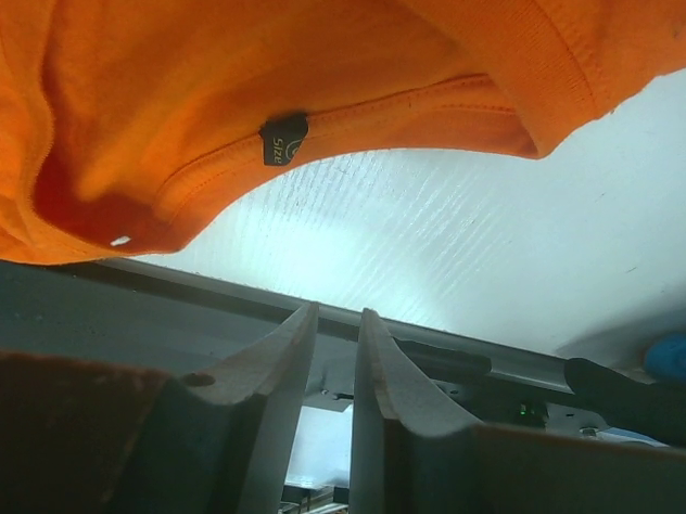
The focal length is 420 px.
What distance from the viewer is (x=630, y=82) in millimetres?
100

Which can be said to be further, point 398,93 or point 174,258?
point 174,258

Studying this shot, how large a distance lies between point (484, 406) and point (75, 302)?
0.913 ft

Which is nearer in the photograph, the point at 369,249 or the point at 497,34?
the point at 497,34

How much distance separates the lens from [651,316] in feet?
0.716

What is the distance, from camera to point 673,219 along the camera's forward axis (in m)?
0.165

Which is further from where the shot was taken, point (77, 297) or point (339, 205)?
point (77, 297)

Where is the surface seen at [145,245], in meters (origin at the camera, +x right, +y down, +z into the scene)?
(-0.079, -0.005, 0.169)

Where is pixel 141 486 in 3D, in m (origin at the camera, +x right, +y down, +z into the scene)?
(-0.018, 0.021, 0.037)

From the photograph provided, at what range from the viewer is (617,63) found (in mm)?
97

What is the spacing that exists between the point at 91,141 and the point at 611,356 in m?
0.292

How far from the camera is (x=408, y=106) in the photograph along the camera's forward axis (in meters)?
0.124

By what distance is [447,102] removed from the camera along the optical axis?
0.124 meters

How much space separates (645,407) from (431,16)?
8.53 inches

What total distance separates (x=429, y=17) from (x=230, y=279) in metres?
0.158

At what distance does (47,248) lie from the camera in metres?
0.164

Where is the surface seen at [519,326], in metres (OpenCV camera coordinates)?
(0.101, 0.040, 0.239)

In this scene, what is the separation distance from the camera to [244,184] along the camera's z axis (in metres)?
0.157

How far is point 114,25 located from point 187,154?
0.144ft

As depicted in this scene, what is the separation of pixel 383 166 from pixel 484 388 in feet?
0.681

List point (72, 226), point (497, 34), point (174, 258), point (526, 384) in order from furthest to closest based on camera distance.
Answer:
point (526, 384) > point (174, 258) > point (72, 226) > point (497, 34)

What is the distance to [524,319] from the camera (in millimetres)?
232

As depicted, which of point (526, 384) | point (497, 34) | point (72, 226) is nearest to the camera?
point (497, 34)
